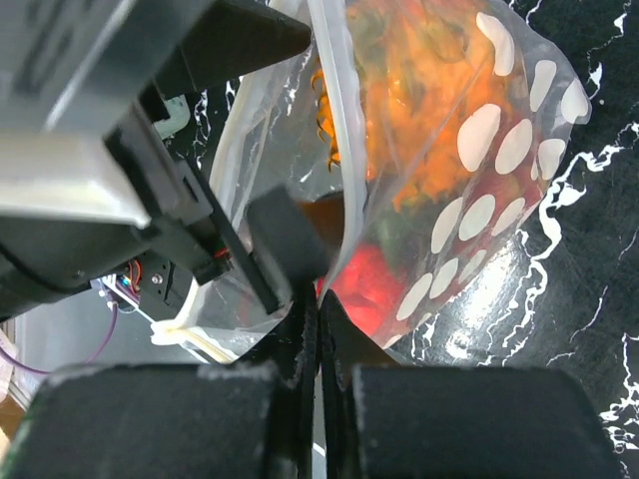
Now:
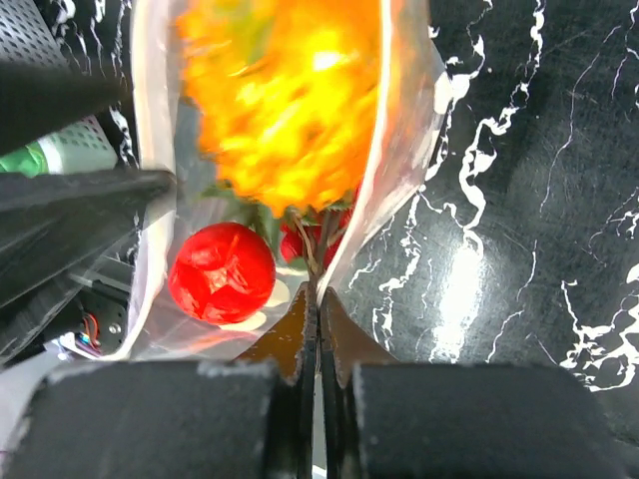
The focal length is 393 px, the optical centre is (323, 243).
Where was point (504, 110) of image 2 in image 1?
[607, 147]
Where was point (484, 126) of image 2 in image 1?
[580, 159]
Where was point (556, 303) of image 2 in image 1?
[612, 354]
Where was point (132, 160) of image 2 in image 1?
[204, 121]
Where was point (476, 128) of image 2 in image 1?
[571, 159]
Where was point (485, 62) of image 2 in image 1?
[599, 92]
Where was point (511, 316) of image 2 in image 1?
[560, 356]
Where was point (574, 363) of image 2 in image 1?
[615, 417]
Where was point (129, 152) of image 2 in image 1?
[203, 112]
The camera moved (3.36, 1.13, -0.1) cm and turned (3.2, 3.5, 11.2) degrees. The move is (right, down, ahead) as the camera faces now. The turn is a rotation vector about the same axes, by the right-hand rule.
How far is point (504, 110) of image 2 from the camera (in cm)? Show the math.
Match in image 1: (607, 147)
Lens distortion: small
Corrected for the turn = (607, 147) rotated by (-3.2, -3.5, -11.2) degrees = (548, 125)
Disparity in x = 548 - 504 = 44 px
Pixels from centre = 548 - 323 = 225 px
Depth = (focal length · move right - pixels from centre · move ahead) / disparity = (393 · 3.36 - 225 · (-0.1)) / 44 = (1320.48 - (-22.5)) / 44 = 1342.98 / 44 = 30.5 cm
